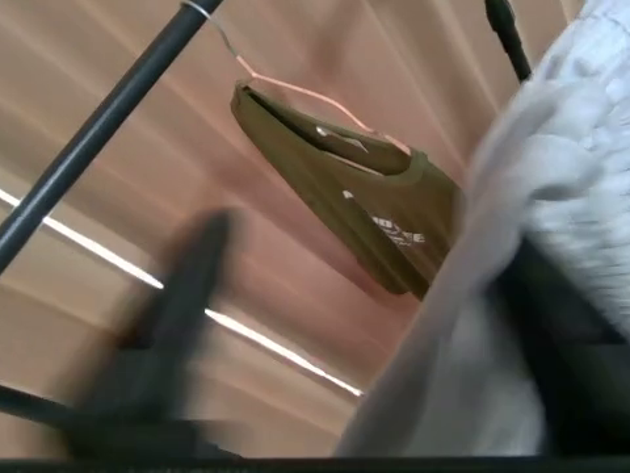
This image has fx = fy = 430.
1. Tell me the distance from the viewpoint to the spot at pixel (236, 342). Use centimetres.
about 74.9 cm
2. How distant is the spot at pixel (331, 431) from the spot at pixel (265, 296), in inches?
about 16.2 in
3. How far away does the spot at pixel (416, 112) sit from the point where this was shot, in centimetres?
about 84.6 cm
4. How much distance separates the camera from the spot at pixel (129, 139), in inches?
about 22.1 in
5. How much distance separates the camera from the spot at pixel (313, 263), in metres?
about 0.798 m
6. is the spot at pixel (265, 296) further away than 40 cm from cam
yes
